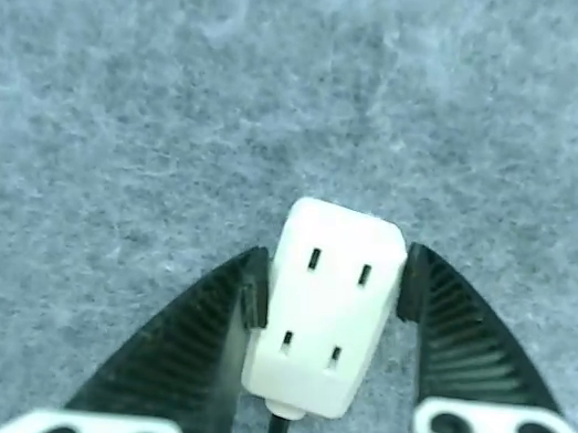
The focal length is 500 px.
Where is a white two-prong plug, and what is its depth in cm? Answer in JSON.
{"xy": [340, 256], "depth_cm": 11.1}
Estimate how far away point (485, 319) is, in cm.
9.8
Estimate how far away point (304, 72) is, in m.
0.12
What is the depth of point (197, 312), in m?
0.10
